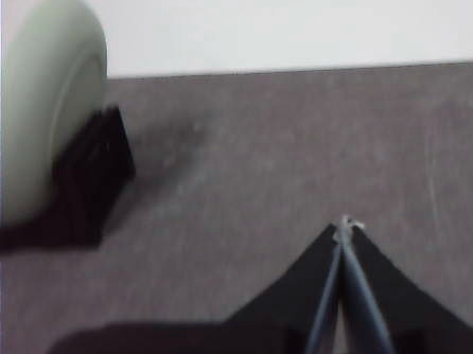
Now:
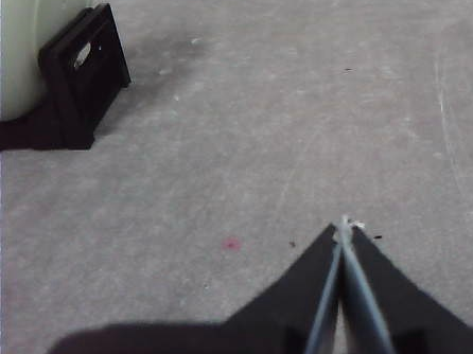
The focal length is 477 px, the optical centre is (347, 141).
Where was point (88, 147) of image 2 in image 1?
[96, 247]
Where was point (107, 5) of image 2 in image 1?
[115, 108]
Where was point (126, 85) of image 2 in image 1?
[132, 178]
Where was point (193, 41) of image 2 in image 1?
[195, 128]
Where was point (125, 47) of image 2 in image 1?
[131, 137]
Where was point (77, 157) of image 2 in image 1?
[86, 258]
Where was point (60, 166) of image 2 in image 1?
[70, 268]
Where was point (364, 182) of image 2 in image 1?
hidden
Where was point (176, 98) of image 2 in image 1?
[180, 190]
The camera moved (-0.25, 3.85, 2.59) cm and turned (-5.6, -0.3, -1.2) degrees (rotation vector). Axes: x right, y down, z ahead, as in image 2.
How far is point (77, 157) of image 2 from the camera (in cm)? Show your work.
In image 1: (86, 258)
Lens distortion: small
With the camera's turn undone = (86, 258) rotated by (5.6, 0.3, 1.2) degrees = (92, 204)
Parallax in y = 204 − 157 = 47 px
Pixels from centre = 204 − 141 = 63 px
Depth = (focal length × move down − pixels from centre × move ahead) ÷ parallax = (477 × 3.85 − 63 × 2.59) ÷ 47 = (1836.45 − 163.17) ÷ 47 = 1673.28 ÷ 47 = 35.6 cm
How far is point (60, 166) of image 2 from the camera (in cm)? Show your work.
In image 1: (70, 268)
Lens distortion: small
With the camera's turn undone = (70, 268) rotated by (5.6, 0.3, 1.2) degrees = (77, 213)
Parallax in y = 213 − 166 = 47 px
Pixels from centre = 213 − 141 = 72 px
Depth = (focal length × move down − pixels from centre × move ahead) ÷ parallax = (477 × 3.85 − 72 × 2.59) ÷ 47 = (1836.45 − 186.48) ÷ 47 = 1649.97 ÷ 47 = 35.1 cm
